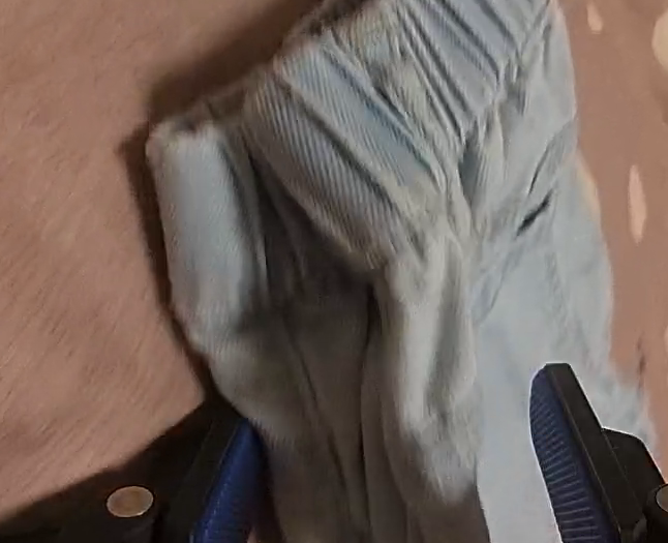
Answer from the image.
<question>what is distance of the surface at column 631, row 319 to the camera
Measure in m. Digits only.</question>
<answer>0.431</answer>
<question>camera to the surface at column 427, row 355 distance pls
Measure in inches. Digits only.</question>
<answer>3.8</answer>
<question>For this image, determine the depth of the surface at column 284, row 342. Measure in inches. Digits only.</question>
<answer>4.0</answer>
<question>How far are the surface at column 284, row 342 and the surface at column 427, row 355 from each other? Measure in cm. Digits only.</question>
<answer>2.3</answer>
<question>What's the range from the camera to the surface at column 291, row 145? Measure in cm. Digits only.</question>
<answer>9.0</answer>
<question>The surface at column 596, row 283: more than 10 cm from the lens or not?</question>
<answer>yes</answer>
